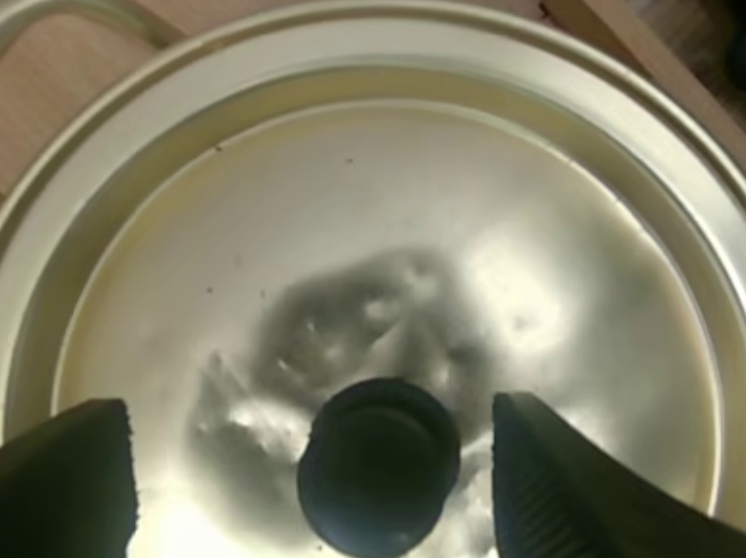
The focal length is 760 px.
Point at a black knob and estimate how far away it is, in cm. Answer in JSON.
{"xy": [380, 471], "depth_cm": 11.7}
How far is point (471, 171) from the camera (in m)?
0.147
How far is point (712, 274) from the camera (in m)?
0.144
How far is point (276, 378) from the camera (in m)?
0.143
